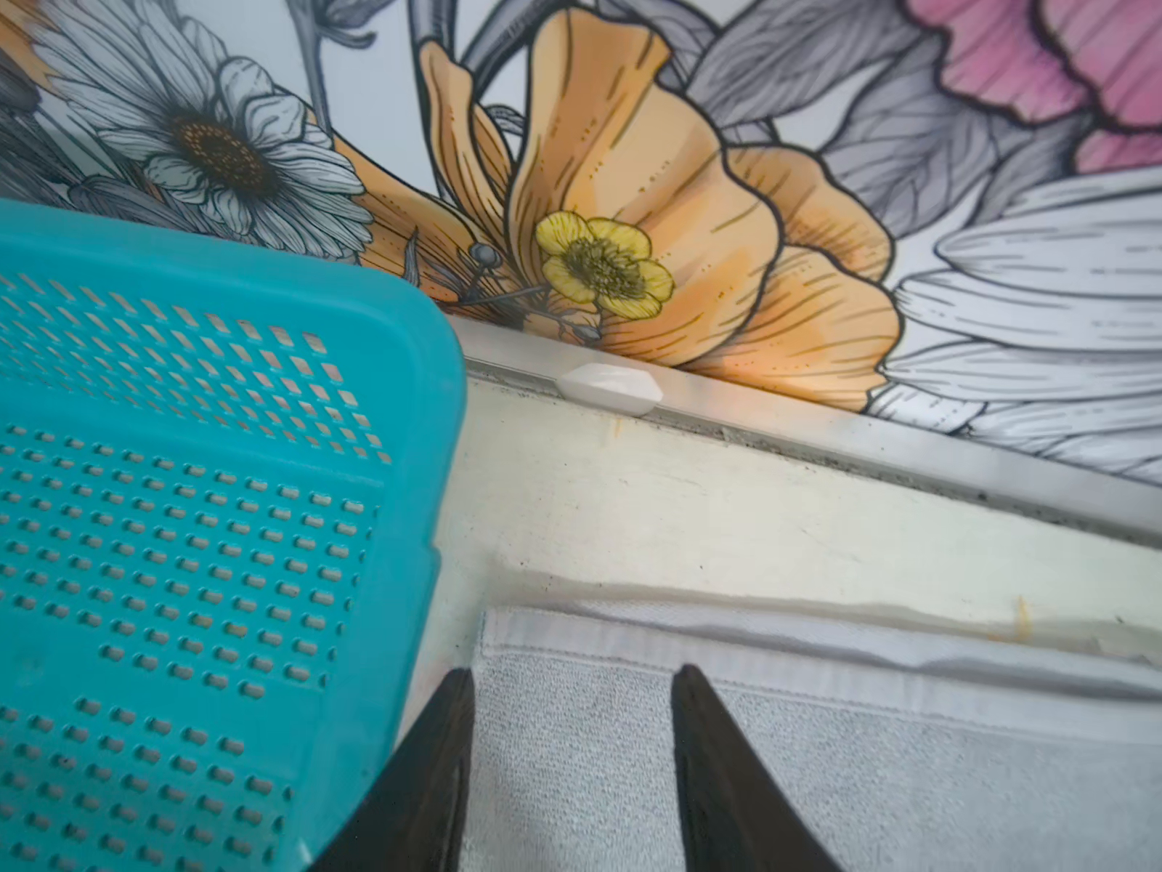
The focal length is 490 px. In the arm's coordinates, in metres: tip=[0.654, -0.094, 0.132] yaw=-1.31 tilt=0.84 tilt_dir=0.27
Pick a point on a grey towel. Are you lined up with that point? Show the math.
Grey towel: pixel (876, 793)
Spot straight below the gripper: (574, 664)
Offset right in the image ≈ 0.113 m
Offset up in the image ≈ -0.042 m
Image right, in the arm's axes = (cos(yaw), sin(yaw)) = (cos(-1.31), sin(-1.31)) = (0.258, -0.966)
Image up, in the arm's axes = (-sin(yaw), cos(yaw)) = (0.966, 0.258)
Move = offset right · image right + offset up · image up = 0.113 · (0.258, -0.966) + (-0.042) · (0.966, 0.258) = (-0.011, -0.120) m
Target = tip + move = (0.654, -0.094) + (-0.011, -0.120) = (0.643, -0.214) m
Length of the move = √((-0.011)² + (-0.120)²) = 0.121 m
Lined up (within 0.02 m)? 0.121 ≥ 0.02, so no
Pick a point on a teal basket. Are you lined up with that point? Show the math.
Teal basket: pixel (159, 529)
Spot straight below the gripper: (574, 664)
Offset right in the image ≈ -0.181 m
Offset up in the image ≈ 0.051 m
Image right, in the arm's axes = (cos(yaw), sin(yaw)) = (cos(-1.31), sin(-1.31)) = (0.258, -0.966)
Image up, in the arm's axes = (-sin(yaw), cos(yaw)) = (0.966, 0.258)
Move = offset right · image right + offset up · image up = -0.181 · (0.258, -0.966) + 0.051 · (0.966, 0.258) = (0.003, 0.188) m
Target = tip + move = (0.654, -0.094) + (0.003, 0.188) = (0.657, 0.094) m
Length of the move = √(0.003² + 0.188²) = 0.188 m
Lined up (within 0.02 m)? 0.188 ≥ 0.02, so no
